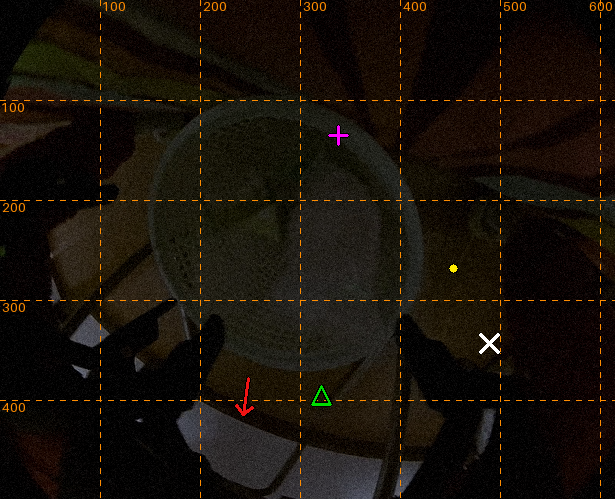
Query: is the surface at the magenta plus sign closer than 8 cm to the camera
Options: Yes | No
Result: No
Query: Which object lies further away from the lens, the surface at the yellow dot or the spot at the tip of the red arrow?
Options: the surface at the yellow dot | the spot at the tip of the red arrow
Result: the spot at the tip of the red arrow
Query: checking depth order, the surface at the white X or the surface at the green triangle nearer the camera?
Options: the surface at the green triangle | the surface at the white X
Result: the surface at the white X
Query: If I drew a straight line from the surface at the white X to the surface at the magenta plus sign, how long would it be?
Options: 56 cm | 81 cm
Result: 56 cm
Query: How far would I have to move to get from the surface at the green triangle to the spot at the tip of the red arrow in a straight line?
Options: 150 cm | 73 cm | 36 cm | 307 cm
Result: 36 cm
